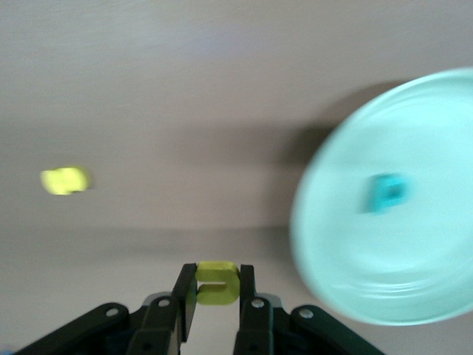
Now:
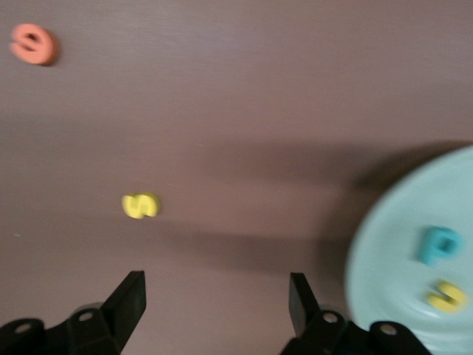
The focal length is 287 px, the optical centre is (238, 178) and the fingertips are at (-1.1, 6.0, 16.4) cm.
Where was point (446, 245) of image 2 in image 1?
[394, 192]
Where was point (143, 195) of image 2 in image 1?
[70, 168]
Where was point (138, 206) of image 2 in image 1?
[62, 181]
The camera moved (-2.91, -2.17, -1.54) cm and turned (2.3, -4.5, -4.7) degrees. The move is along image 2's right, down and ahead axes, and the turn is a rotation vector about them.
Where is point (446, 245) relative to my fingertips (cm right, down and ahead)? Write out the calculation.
In image 1: (394, 192)
Lens distortion: small
With the camera's turn undone = (394, 192) rotated by (-2.3, 4.5, 4.7) degrees = (423, 219)
Shift in y = 219 − 245 = -26 px
Pixels from centre = 219 − 178 = 41 px
Depth = (focal length × move down − pixels from centre × move ahead) ÷ shift = (287 × (-2.17) − 41 × (-1.54)) ÷ (-26) = (-622.79 − (-63.14)) ÷ (-26) = -559.65 ÷ (-26) = 21.5 cm
Right of the camera ≈ 15.8 cm
Down from the camera ≈ 5.1 cm
Offset = (right, down, depth) − fingertips = (15.8, 5.1, 21.5) − (-1.1, 6.0, 16.4) = (16.9, -0.9, 5.1) cm
If I closed now, would that point be between the fingertips? no
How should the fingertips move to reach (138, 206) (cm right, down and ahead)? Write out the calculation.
In image 1: (62, 181)
Lens distortion: small
With the camera's turn undone = (62, 181) rotated by (-2.3, 4.5, 4.7) degrees = (91, 179)
Shift in x = 91 − 138 = -47 px
Pixels from centre = 91 − 238 = -147 px
Depth = (focal length × move right − pixels from centre × move ahead) ÷ shift = (287 × (-2.91) − (-147) × (-1.54)) ÷ (-47) = (-835.17 − 226.38) ÷ (-47) = -1061.55 ÷ (-47) = 22.6 cm
Right of the camera = (x − centre x) × depth ÷ focal length = (138 − 238) × 22.6 ÷ 287 = -7.9 cm
Down from the camera = (y − centre y) × depth ÷ focal length = (206 − 178) × 22.6 ÷ 287 = 2.2 cm
Offset = (right, down, depth) − fingertips = (-7.9, 2.2, 22.6) − (-1.1, 6.0, 16.4) = (-6.8, -3.8, 6.2) cm
If I closed now, would that point be between the fingertips? no
